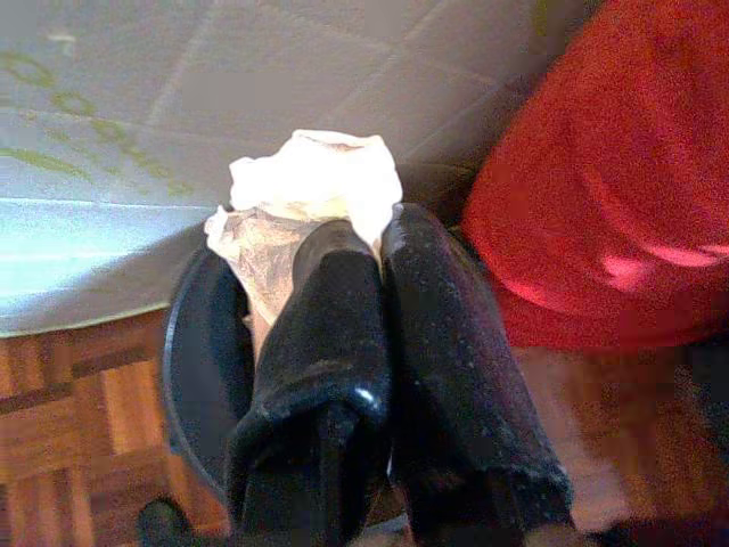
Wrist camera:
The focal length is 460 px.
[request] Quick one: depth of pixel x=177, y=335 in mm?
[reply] Estimated at 408 mm.
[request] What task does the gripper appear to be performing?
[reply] The gripper appears to be picking up or holding a crumpled, pale piece of material.
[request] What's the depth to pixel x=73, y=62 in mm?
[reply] Close to 192 mm.
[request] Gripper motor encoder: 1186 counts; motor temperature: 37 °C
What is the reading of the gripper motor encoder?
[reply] 1186 counts
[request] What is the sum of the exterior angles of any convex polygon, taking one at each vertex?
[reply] The exterior angles of any convex polygon sum to 360 degrees.
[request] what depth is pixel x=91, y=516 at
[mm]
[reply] Close to 650 mm.
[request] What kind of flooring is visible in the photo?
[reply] The floor is brown wooden parquet.
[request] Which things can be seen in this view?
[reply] Black gripper fingers, crumpled pale material, a dark rounded object, a red object, a pale quilted surface and a wooden floor.
